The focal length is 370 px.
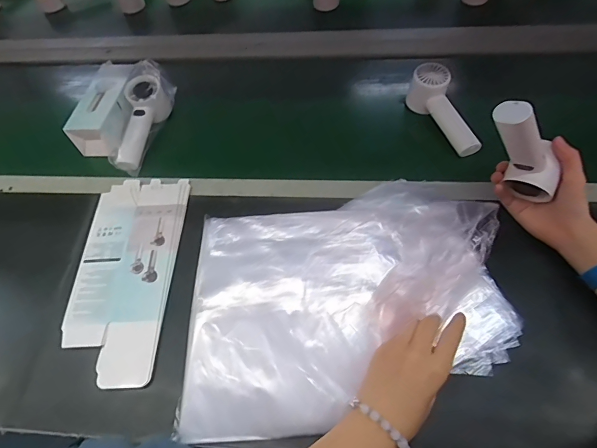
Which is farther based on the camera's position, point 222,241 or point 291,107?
point 291,107

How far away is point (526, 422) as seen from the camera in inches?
14.84

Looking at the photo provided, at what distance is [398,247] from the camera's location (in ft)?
1.449

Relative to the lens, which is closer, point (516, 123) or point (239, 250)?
point (516, 123)

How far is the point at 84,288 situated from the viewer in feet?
1.520

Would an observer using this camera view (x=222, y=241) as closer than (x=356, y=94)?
Yes

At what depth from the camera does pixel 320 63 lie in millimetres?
671

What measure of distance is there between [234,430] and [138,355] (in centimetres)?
13.9

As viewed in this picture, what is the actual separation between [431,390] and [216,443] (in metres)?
0.216

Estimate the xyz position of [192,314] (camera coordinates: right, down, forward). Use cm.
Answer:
(-12.1, 10.3, 42.7)

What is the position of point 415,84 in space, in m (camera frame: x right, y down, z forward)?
(0.178, -0.212, 0.568)

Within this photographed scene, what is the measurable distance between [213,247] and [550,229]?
40.1 cm

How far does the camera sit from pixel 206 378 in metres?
0.391

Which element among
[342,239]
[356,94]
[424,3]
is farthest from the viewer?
[424,3]

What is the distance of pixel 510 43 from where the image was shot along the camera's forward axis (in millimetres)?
691

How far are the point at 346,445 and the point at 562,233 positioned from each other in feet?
1.076

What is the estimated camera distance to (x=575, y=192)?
0.422 meters

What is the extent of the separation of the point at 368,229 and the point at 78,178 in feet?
1.432

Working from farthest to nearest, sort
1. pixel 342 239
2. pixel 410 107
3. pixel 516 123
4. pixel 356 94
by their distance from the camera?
pixel 356 94
pixel 410 107
pixel 342 239
pixel 516 123

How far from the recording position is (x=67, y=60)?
29.91 inches

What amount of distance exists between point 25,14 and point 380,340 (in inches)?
44.98

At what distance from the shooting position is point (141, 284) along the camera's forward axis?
0.463 metres

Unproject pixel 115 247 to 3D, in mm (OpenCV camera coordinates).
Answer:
(-240, 31, 489)
